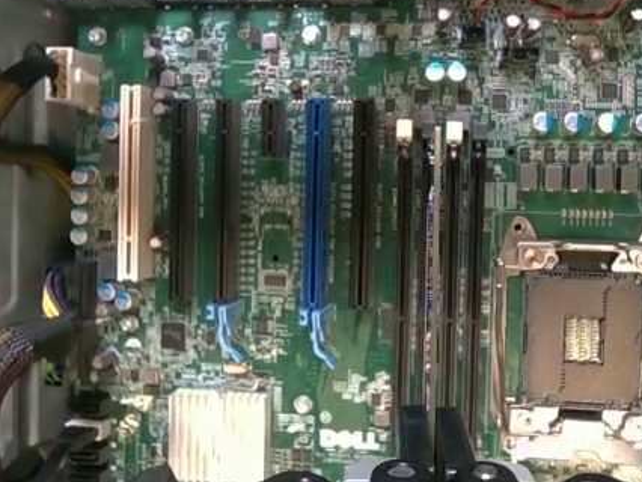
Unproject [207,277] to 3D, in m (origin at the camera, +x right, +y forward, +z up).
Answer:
(-0.051, 0.278, -0.016)

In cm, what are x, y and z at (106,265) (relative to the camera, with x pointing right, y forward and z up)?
(-9.8, 28.5, -1.1)

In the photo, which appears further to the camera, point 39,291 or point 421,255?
point 39,291

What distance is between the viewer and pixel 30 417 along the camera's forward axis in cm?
28.7

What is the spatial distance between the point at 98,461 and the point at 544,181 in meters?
0.236

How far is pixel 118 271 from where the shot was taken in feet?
0.889

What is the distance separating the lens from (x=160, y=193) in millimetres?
280

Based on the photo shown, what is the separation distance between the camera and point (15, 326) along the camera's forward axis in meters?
0.221

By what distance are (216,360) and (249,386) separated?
0.78 inches

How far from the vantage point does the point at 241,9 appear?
0.268m

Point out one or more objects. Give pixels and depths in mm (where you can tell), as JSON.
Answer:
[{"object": "ram", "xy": [437, 270]}, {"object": "CPU socket", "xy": [583, 339], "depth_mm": 246}]

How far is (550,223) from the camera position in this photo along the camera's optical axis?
24.6cm

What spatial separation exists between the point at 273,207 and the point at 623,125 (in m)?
0.156

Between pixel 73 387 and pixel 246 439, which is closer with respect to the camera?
pixel 246 439

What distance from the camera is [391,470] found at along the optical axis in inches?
4.09

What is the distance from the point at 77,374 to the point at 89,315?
0.026 m

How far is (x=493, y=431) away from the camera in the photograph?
25.7 cm

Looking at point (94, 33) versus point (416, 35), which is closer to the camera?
point (416, 35)
